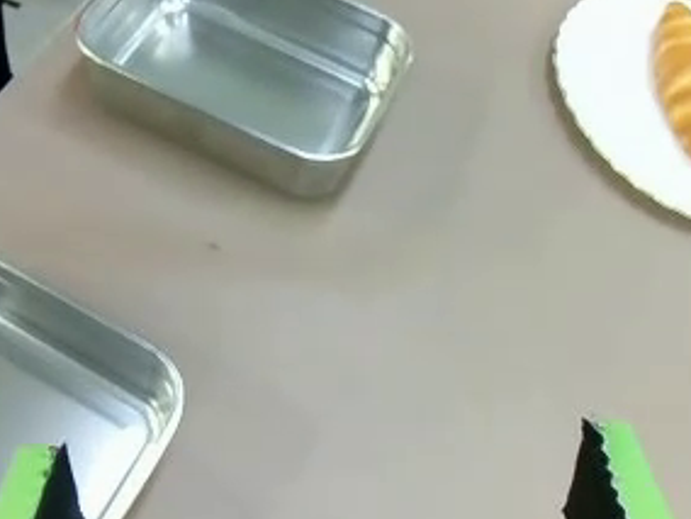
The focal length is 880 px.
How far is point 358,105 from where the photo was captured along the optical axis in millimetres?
559

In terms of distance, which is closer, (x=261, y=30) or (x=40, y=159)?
(x=40, y=159)

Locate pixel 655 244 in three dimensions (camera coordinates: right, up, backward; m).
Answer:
(0.205, 0.008, -0.560)

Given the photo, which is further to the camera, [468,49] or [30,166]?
[468,49]

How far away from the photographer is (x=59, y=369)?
1.423 feet

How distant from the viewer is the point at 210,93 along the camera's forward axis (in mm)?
544

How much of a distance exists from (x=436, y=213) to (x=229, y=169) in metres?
0.128

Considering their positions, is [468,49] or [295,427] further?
[468,49]

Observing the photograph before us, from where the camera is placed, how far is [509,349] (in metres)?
0.501

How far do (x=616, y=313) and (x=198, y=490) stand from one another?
0.896 feet

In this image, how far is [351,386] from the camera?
469mm

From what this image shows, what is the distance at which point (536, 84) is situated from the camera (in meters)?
0.609

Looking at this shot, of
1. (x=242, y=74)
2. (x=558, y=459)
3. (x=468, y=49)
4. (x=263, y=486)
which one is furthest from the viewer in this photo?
(x=468, y=49)

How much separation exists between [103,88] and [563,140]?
305 mm

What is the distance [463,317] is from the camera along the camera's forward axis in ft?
1.656

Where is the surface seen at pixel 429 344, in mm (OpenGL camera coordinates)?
(47, -48, -491)

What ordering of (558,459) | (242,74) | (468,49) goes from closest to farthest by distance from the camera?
(558,459) < (242,74) < (468,49)

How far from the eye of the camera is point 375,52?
21.56 inches

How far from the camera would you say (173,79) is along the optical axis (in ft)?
1.786

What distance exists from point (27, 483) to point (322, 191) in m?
0.386

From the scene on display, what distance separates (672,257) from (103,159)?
0.368 m

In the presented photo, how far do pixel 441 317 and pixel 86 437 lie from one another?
208mm

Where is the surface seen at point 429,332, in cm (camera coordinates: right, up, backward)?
(4.8, -4.1, -49.5)
